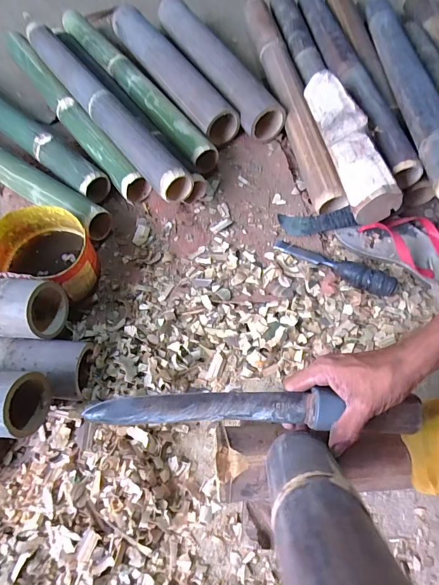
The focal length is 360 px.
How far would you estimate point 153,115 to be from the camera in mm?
712

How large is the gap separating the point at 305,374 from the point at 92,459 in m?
0.31

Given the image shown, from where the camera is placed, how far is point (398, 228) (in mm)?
591

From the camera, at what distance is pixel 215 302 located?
1.838ft

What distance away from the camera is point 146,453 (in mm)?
470

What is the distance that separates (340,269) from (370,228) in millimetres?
94

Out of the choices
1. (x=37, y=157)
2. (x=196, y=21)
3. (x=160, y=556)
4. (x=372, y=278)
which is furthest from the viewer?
(x=196, y=21)

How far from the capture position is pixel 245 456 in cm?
38.6

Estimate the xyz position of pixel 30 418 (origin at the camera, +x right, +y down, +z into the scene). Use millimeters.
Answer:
(-232, 155, 441)

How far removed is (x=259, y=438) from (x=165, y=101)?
66.0 centimetres

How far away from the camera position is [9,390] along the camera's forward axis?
0.39 m

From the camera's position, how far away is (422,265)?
0.56 metres

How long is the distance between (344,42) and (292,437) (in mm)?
776

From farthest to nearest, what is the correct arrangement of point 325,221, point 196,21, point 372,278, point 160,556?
point 196,21
point 325,221
point 372,278
point 160,556

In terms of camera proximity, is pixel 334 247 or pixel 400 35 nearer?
pixel 334 247

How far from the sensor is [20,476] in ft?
1.56

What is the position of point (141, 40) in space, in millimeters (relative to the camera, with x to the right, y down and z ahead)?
(-178, -578, 821)

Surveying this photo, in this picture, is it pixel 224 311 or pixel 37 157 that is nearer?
pixel 224 311

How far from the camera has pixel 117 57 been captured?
2.622ft

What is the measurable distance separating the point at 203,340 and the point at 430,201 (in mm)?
450

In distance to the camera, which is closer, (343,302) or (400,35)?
(343,302)

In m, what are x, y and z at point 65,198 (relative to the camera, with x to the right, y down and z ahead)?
(-0.263, -0.160, 0.611)

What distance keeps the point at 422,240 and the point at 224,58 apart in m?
0.54
